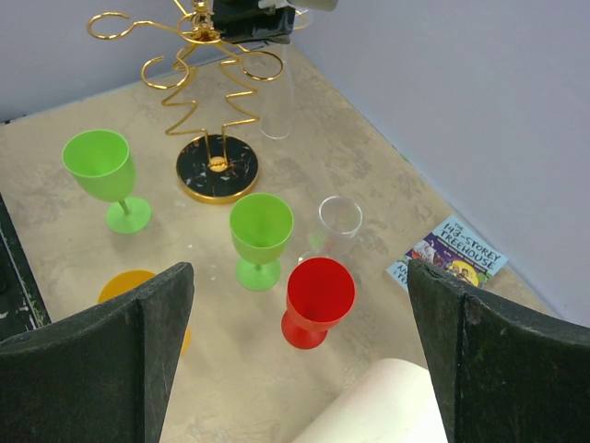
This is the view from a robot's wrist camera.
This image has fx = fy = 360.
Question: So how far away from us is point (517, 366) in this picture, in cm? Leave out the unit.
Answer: 7.4

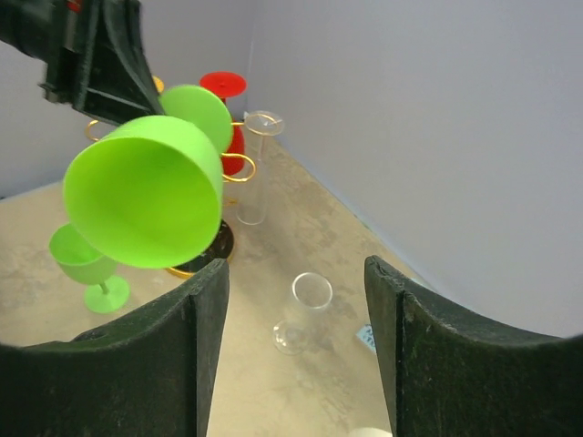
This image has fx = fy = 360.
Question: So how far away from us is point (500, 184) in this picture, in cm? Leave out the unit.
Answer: 59.5

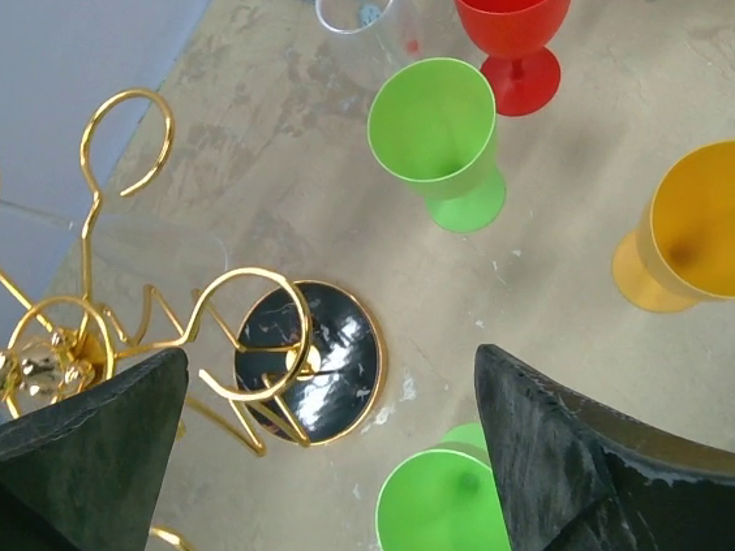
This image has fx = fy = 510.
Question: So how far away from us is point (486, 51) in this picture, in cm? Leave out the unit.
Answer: 37.1

